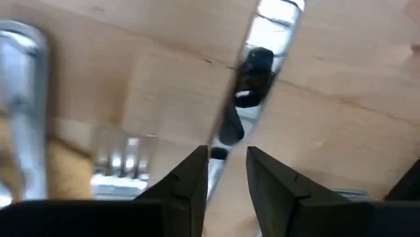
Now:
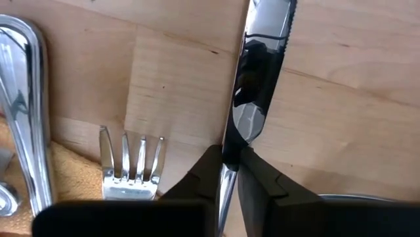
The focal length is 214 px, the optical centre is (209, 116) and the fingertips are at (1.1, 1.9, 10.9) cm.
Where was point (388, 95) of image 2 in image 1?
[358, 102]
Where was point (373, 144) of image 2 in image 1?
[343, 144]
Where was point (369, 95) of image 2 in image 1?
[340, 101]
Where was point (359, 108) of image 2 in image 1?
[332, 113]
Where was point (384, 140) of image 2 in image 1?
[353, 141]
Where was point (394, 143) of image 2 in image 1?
[360, 144]
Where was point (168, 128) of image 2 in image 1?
[163, 127]
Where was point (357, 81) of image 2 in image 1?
[331, 89]
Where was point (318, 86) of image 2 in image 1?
[296, 93]
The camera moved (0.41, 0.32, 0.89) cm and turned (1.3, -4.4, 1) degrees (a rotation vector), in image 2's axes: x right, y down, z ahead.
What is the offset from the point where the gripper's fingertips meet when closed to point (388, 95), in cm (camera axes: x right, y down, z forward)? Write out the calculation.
Same point in image 1: (358, 102)
Lens distortion: small
Corrected for the turn = (358, 102) rotated by (-1.3, 4.4, -1) degrees = (383, 103)
Parallax in y = 103 - 95 = 8 px, too small to triangulate
Estimated depth: about 9.4 cm
Right of the camera = (x - centre x) * depth / focal length = (388 - 209) * 9.4 / 214 = 7.9 cm
Down from the camera = (y - centre y) * depth / focal length = (95 - 116) * 9.4 / 214 = -0.9 cm
From the fingertips = (right, down, depth) - fingertips = (7.9, -0.9, 9.4) - (1.1, 1.9, 10.9) = (6.8, -2.8, -1.5) cm
Between the fingers? no
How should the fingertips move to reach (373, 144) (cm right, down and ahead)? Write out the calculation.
Same point in image 1: (343, 144)
Lens distortion: small
Corrected for the turn = (343, 144) rotated by (-1.3, 4.4, -1) degrees = (368, 148)
Parallax in x = 368 - 373 = -5 px, too small to triangulate
Estimated depth: about 10.7 cm
Right of the camera = (x - centre x) * depth / focal length = (373 - 209) * 10.7 / 214 = 8.2 cm
Down from the camera = (y - centre y) * depth / focal length = (144 - 116) * 10.7 / 214 = 1.4 cm
From the fingertips = (right, down, depth) - fingertips = (8.2, 1.4, 10.7) - (1.1, 1.9, 10.9) = (7.1, -0.5, -0.2) cm
Between the fingers? no
